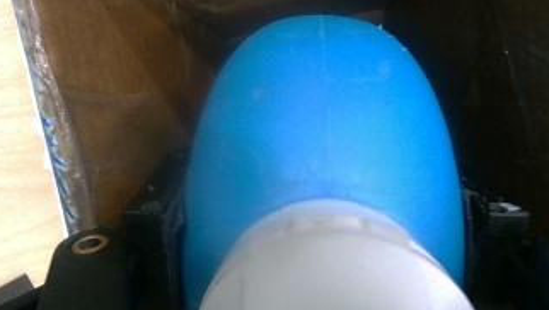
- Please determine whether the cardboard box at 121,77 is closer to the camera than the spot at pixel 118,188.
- No
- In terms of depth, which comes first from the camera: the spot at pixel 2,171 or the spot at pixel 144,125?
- The spot at pixel 144,125
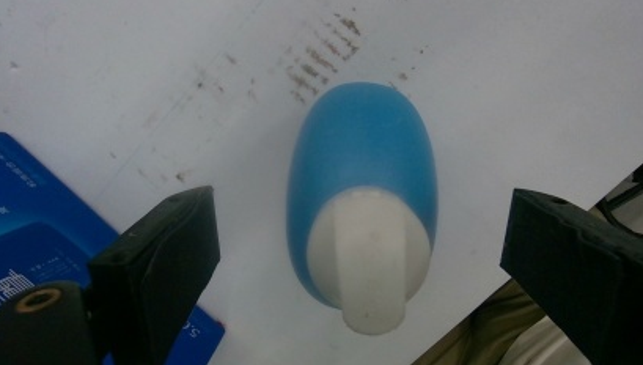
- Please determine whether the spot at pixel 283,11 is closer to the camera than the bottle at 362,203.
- No
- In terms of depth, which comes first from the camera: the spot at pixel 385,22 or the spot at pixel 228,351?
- The spot at pixel 385,22
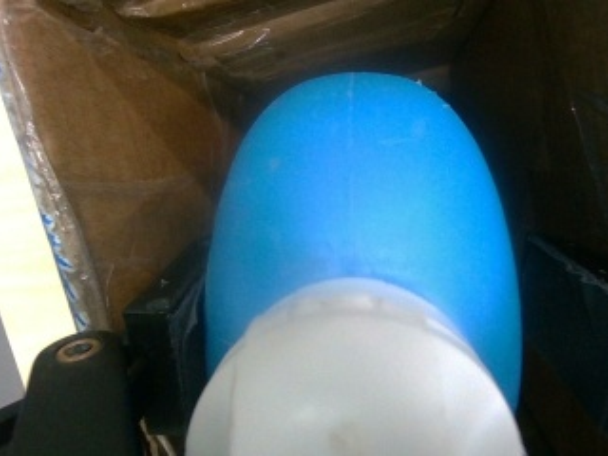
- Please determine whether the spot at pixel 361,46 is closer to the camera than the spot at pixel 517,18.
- No
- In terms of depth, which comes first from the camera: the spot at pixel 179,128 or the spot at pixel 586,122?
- The spot at pixel 586,122
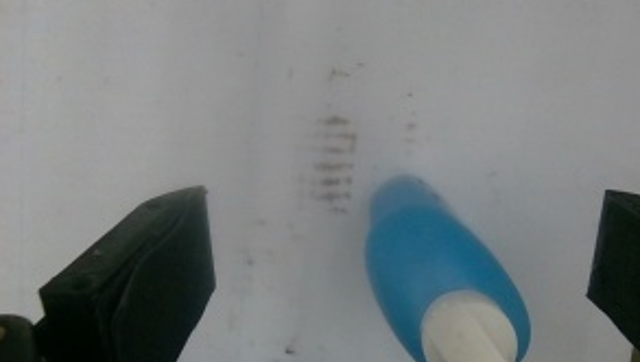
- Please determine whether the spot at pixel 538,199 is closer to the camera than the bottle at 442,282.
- No
